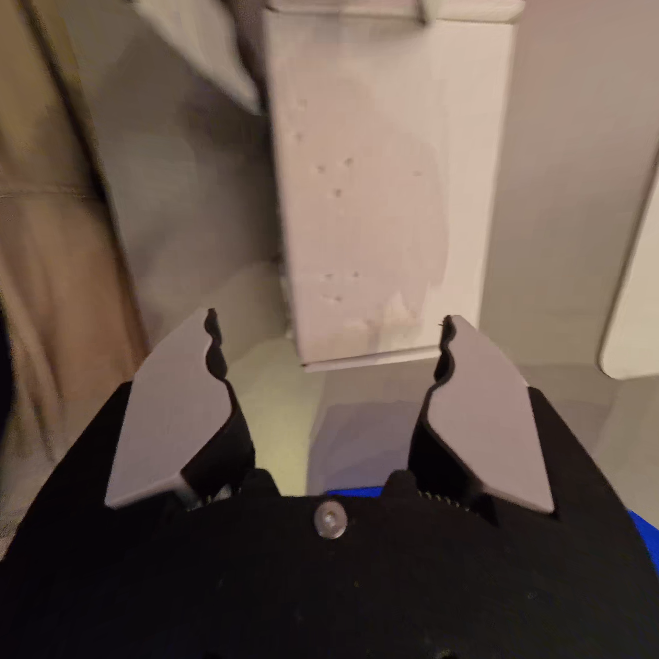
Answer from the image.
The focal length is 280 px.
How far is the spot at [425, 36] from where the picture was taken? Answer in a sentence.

In this image, the depth of the spot at [425, 36] is roughly 11.2 cm.

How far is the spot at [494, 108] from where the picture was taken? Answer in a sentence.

In this image, the depth of the spot at [494, 108] is roughly 12.4 cm.

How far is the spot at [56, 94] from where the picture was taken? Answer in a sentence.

In this image, the depth of the spot at [56, 94] is roughly 15.8 cm.

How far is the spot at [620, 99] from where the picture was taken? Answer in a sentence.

In this image, the depth of the spot at [620, 99] is roughly 18.3 cm.

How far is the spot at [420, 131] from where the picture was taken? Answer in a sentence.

In this image, the depth of the spot at [420, 131] is roughly 12.3 cm.

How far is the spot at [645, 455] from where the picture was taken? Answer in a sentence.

In this image, the depth of the spot at [645, 455] is roughly 31.0 cm.

